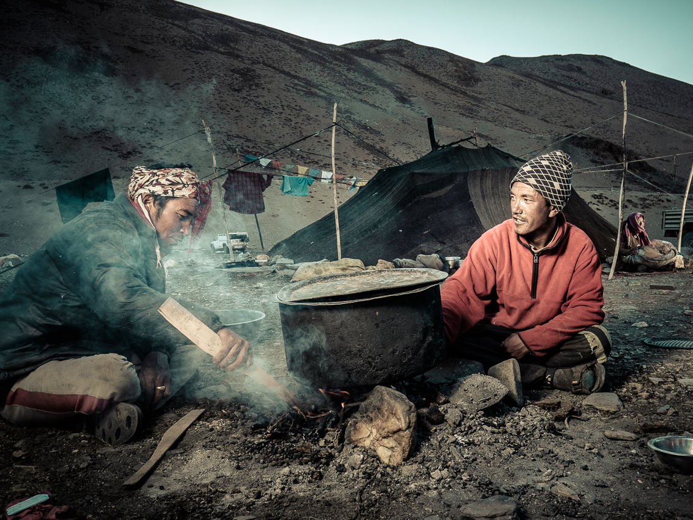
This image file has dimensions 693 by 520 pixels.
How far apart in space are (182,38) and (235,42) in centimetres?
421

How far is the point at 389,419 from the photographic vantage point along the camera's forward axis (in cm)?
210

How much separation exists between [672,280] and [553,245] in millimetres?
5709

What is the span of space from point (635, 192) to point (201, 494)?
1192 inches

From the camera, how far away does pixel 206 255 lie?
10.9 metres

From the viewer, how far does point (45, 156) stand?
1927 centimetres

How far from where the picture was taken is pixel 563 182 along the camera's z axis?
2.65 meters

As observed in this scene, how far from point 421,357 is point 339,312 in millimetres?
499

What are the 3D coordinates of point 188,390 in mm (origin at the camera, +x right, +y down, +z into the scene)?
(-990, 830, 3021)

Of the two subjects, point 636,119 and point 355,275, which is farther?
point 636,119

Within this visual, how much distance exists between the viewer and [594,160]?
3138 cm

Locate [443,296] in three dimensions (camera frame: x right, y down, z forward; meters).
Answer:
(0.64, 0.24, 2.98)

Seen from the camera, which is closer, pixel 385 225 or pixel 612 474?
pixel 612 474

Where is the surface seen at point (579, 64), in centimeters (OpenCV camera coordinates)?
(3437, -2886, 6523)

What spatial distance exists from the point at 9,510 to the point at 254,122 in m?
26.2

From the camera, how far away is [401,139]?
28832mm

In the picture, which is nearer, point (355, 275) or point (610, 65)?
point (355, 275)

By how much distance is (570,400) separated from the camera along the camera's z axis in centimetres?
269

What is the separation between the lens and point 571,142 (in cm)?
3275

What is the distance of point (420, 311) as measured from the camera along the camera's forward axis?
7.54ft

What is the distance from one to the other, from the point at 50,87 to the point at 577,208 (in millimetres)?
27403

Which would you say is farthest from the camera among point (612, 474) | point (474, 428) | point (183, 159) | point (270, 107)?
point (270, 107)

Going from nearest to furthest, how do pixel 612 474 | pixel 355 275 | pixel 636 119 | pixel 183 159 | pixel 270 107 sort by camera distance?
pixel 612 474 → pixel 355 275 → pixel 183 159 → pixel 270 107 → pixel 636 119
